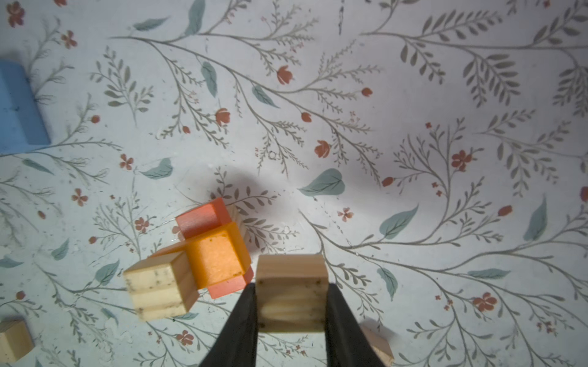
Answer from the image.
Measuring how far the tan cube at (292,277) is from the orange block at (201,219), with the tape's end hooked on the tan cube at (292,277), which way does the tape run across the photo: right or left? left
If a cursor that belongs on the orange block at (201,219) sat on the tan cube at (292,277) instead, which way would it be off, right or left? right
